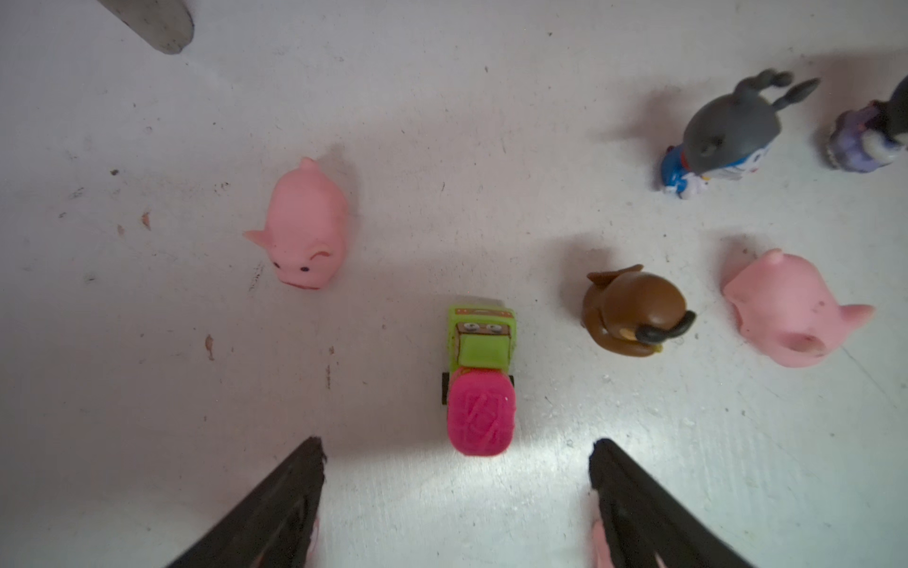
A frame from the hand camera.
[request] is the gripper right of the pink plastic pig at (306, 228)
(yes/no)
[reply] Yes
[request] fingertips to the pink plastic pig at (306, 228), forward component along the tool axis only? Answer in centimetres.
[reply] 5.8 centimetres
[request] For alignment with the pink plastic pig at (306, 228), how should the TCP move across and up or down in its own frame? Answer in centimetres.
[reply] Left by 5.9 centimetres, then up by 4.8 centimetres
